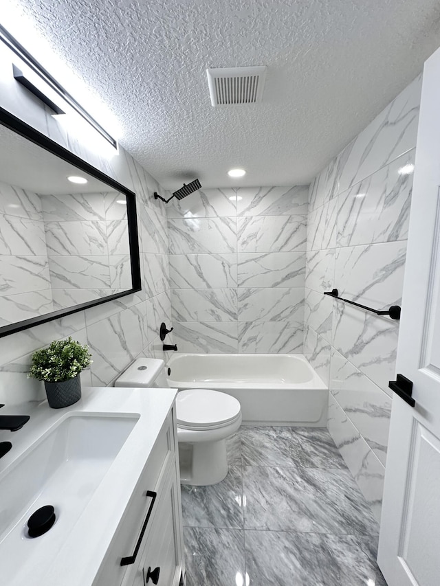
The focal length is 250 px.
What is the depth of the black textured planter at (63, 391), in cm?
94.5
